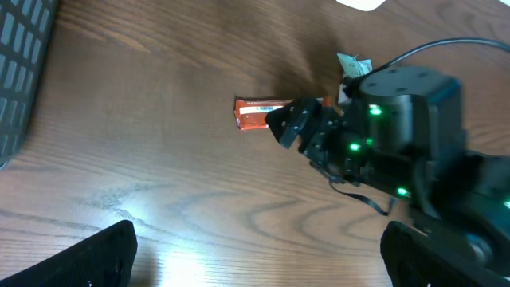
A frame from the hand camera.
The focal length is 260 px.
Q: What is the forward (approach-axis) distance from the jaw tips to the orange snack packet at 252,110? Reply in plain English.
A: The forward offset of the orange snack packet at 252,110 from the gripper's fingertips along the gripper's pointing direction is 320 millimetres.
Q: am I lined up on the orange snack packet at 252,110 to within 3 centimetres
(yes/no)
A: no
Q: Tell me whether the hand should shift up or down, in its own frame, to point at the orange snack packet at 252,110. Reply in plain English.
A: In the gripper's frame, pointing straight at the orange snack packet at 252,110 requires the gripper to move down.
